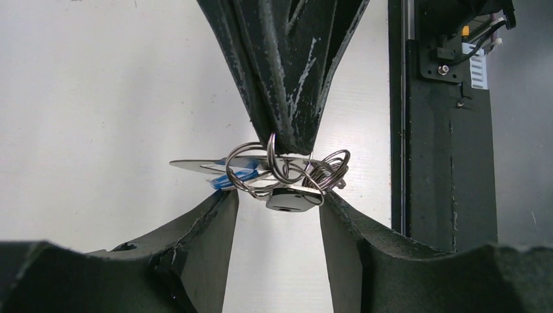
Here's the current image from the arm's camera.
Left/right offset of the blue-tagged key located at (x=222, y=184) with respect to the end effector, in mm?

Left 27 mm.

